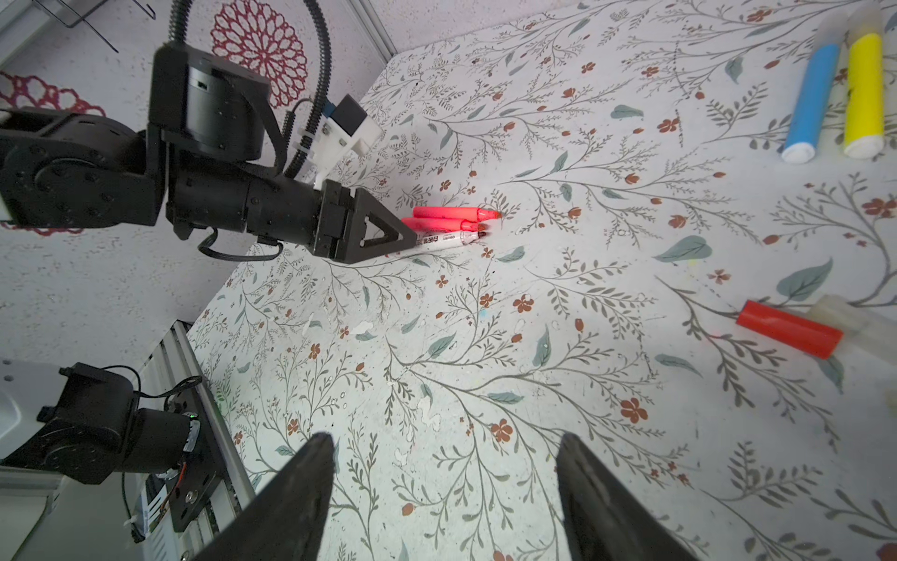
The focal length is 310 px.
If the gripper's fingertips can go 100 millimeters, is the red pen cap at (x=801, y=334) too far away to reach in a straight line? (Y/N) Y
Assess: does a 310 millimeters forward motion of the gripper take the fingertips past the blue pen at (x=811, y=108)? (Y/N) Y
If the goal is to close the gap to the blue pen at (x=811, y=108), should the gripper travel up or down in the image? up
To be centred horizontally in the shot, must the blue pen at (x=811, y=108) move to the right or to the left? left
